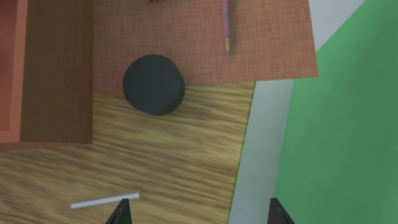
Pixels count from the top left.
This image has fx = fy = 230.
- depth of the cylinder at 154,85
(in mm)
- 196 millimetres
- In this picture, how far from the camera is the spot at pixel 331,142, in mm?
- 554 millimetres
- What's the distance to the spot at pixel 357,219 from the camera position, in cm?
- 39.6 centimetres
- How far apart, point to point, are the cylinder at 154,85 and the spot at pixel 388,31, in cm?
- 46.3 centimetres
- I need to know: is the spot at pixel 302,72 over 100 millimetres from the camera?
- yes
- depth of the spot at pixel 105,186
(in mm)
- 210 millimetres
